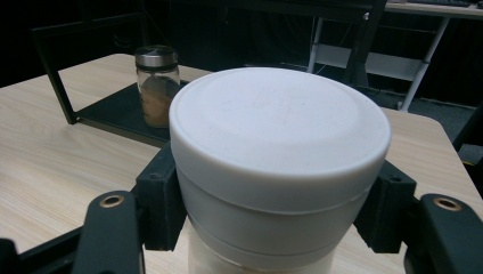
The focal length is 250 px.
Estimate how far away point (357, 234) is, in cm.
27.1
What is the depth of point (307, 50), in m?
2.374
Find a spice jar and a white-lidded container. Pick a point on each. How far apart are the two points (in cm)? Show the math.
Spice jar: pixel (156, 57), depth ≈ 34.5 cm
White-lidded container: pixel (280, 136), depth ≈ 6.2 cm
Gap across the image ≈ 16.9 cm
Depth gap = 34.5 - 6.2 = 28.3 cm
Total distance = sqrt(gap across the image^2 + depth gap^2) = sqrt(16.9^2 + 28.3^2) = 33.0 cm
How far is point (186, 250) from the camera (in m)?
0.242
